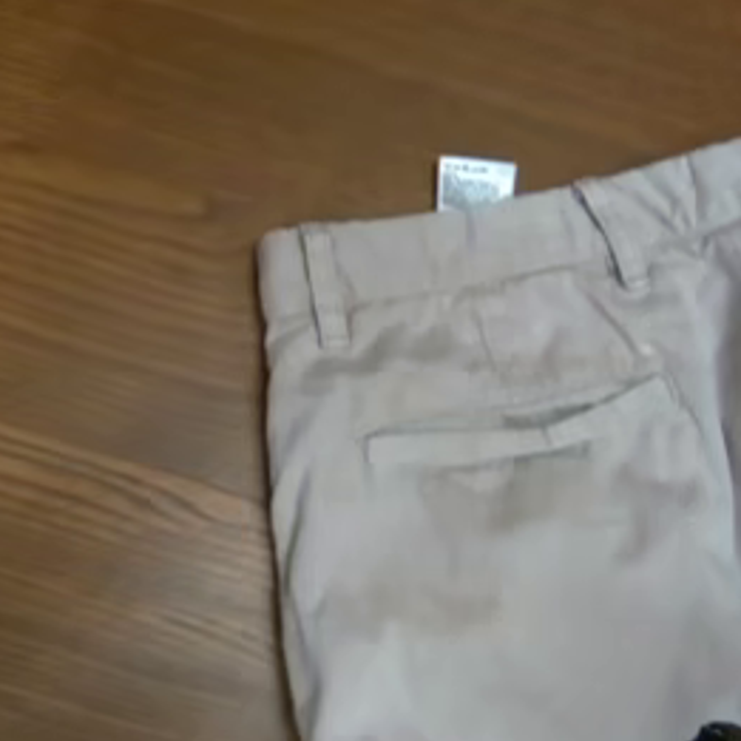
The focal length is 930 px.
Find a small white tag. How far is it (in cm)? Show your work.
Position in the image: (472, 177)
Edge pixels: (438, 183), (515, 183)
Span in the image = 515 - 438 = 77 px
Actual span ≈ 3.6 cm
Depth = focal length × actual span / span in the image = 930 × 3.6 / 77 = 43.5 cm
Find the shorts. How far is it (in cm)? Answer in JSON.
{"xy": [711, 401], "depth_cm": 41.7}
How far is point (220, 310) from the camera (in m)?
0.399
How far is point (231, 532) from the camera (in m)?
0.380
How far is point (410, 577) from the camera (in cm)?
38.5
